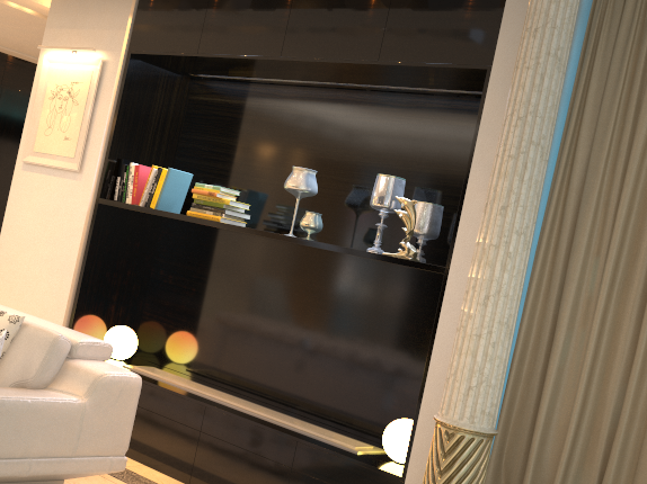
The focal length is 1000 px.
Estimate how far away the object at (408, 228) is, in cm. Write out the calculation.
Edges: (408, 198), (403, 257)
Physical size ≈ 28.4 cm
Size in pixels = √((408 − 403)² + (257 − 198)²) = 59 px
Depth = focal length × physical size / size in pixels = 1000 × 28.4 / 59 = 481.4 cm
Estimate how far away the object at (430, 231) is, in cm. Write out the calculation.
Edges: (424, 201), (424, 262)
Physical size ≈ 30.6 cm
Size in pixels = 262 − 201 = 61 px
Depth = focal length × physical size / size in pixels = 1000 × 30.6 / 61 = 501.6 cm
